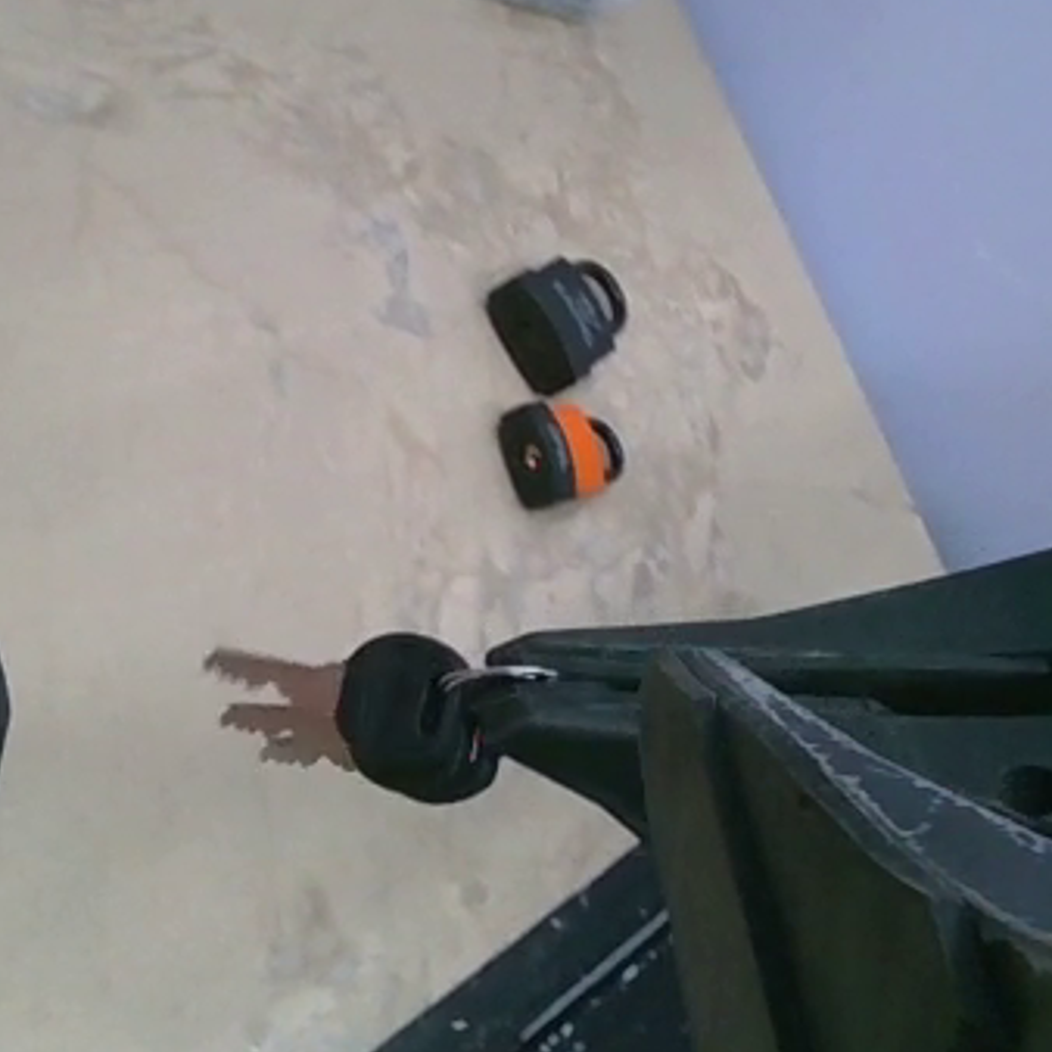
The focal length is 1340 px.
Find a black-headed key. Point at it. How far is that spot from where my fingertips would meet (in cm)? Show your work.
Where the fingertips would meet: at (315, 667), depth ~ 14.8 cm
Black-headed key: at (421, 720), depth ~ 22.1 cm
Ahead = object depth - fingertip depth = 22.1 - 14.8 = 7.3 cm
Right of the fingertips ~ 1.4 cm
Down from the fingertips ~ 2.1 cm
Distance = sqrt(ahead**2 + right**2 + down**2) = sqrt(7.3**2 + 1.4**2 + 2.1**2) = 7.7 cm
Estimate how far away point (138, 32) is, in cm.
54.4
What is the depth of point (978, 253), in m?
0.798
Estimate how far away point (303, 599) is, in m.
0.499
